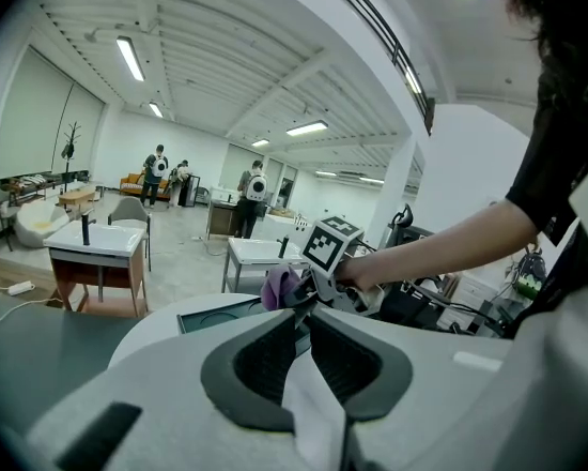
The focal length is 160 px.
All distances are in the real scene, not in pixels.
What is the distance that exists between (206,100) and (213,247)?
321.2 centimetres

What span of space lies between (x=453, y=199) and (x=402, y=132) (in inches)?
52.44

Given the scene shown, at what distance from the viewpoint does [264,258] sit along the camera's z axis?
1199 mm

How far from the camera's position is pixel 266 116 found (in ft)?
10.100

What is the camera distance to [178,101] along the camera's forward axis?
2.733 meters

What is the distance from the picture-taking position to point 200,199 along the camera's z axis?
482.2cm

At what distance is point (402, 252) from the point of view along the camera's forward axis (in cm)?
18.4

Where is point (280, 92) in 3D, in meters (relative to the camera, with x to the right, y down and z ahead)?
(-0.234, -2.150, 1.943)

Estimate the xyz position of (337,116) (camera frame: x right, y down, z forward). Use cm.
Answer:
(74.7, -213.1, 240.3)

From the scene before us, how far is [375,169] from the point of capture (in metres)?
4.024

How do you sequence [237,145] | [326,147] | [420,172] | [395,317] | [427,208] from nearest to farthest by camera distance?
[395,317] < [427,208] < [420,172] < [326,147] < [237,145]

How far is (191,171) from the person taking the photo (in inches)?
172.40

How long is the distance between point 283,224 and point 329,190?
1.819 metres

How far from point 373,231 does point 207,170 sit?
493.2cm

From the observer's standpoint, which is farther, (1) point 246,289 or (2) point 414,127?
(2) point 414,127

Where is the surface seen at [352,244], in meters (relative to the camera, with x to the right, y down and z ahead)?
(0.087, 0.014, 0.231)

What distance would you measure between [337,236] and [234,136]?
5580mm

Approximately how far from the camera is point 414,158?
237.1 centimetres

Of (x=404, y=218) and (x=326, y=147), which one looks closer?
(x=404, y=218)

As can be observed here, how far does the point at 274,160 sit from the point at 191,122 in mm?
2850

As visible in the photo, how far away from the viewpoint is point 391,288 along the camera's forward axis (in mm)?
1002

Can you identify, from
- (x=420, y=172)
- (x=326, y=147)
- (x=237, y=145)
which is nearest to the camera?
(x=420, y=172)

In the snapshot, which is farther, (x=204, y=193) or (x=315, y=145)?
(x=204, y=193)
